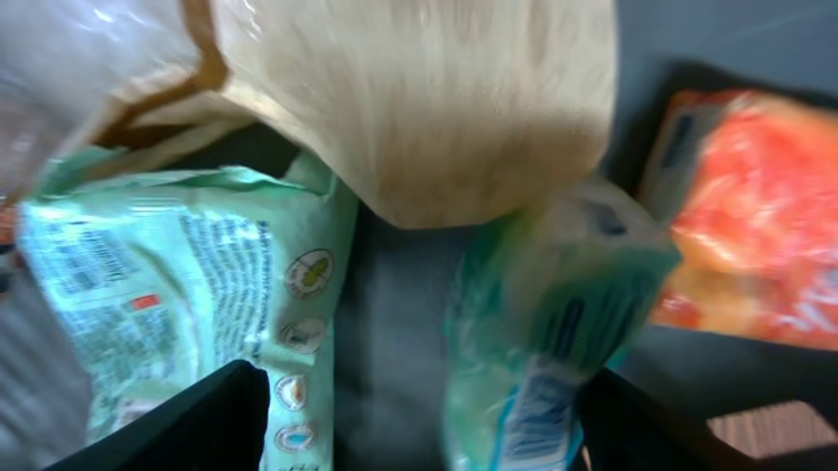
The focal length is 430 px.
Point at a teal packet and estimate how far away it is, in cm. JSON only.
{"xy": [187, 259], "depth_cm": 9.4}
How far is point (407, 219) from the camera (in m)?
0.083
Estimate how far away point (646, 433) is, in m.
0.070
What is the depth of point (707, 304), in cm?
9.4
